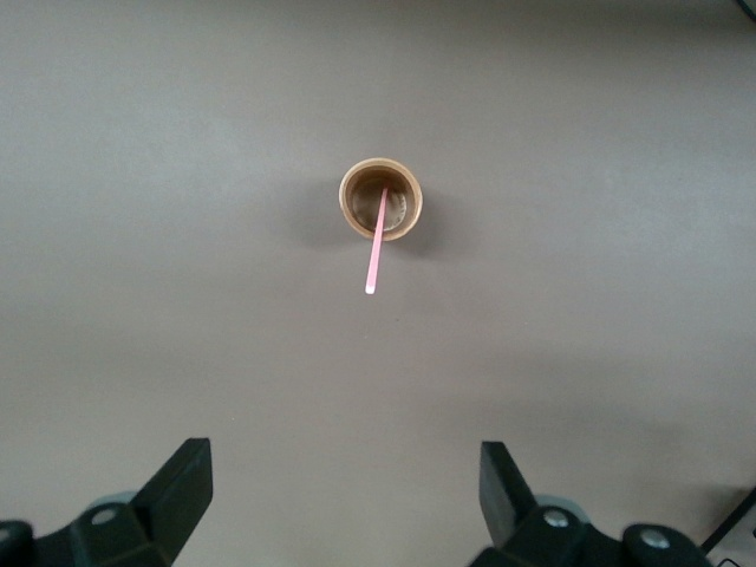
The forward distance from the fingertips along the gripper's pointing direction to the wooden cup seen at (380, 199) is 41.9 cm.
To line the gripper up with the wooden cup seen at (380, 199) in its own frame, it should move 1.5 cm right and 11.9 cm up.
